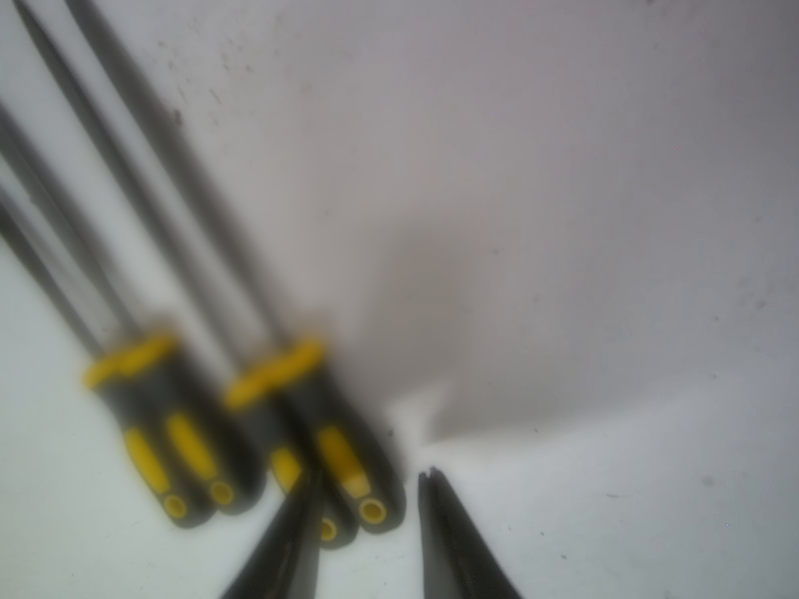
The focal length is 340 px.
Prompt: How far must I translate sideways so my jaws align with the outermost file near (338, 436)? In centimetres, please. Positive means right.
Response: -0.7

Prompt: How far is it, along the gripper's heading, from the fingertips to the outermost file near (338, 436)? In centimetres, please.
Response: 0.7

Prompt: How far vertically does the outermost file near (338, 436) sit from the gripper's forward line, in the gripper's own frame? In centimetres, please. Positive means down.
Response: -1.2

